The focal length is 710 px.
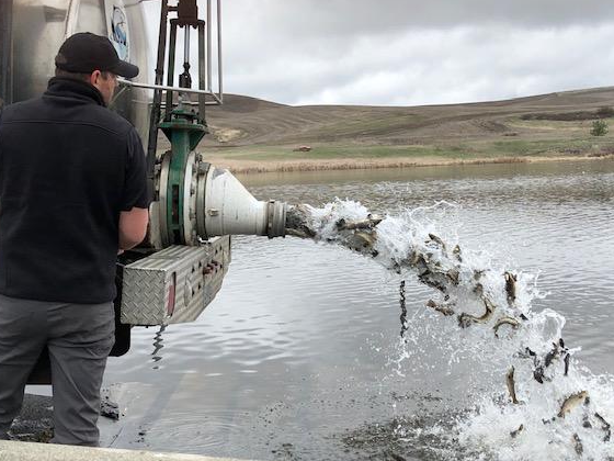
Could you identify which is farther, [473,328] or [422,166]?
[422,166]

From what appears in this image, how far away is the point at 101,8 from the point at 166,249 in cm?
178

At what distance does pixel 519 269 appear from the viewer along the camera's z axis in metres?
11.3

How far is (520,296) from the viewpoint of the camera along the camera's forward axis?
5.39 meters

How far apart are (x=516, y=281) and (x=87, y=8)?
370cm

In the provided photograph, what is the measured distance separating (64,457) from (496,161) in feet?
161

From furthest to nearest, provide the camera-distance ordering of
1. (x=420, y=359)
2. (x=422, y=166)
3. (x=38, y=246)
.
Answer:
1. (x=422, y=166)
2. (x=420, y=359)
3. (x=38, y=246)

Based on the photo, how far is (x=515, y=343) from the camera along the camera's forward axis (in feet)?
17.4

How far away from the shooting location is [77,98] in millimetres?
3146

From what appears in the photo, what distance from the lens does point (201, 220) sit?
544 cm

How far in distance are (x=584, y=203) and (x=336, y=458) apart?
1743 centimetres

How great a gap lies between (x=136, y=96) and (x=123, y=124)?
109 inches

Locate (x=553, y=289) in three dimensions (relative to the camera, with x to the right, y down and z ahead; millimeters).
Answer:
(3450, 822, 9956)

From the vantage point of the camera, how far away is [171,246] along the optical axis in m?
5.33

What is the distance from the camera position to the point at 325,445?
205 inches

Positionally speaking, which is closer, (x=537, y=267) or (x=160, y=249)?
(x=160, y=249)

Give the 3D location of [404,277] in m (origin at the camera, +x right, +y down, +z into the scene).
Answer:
(0.78, 0.37, 5.73)

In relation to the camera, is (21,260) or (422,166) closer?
(21,260)

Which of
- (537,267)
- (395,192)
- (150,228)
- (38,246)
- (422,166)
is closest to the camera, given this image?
(38,246)

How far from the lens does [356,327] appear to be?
27.4 ft

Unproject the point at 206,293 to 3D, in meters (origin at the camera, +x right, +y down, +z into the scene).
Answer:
(-0.76, 0.48, 5.41)

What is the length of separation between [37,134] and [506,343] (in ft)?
12.2

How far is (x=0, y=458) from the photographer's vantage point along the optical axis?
2.62 m
